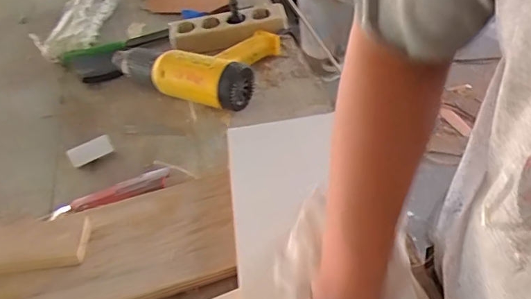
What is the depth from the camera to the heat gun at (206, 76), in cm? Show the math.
Edges: (115, 66), (281, 43)
Physical size across the view ≈ 27.1 cm
Size in the image = √((281 - 115)² + (66 - 43)²) = 168 px
Focal length ≈ 460 px
Distance from the camera = focal length · physical size / size in the image = 460 · 27.1 / 168 = 74.2 cm
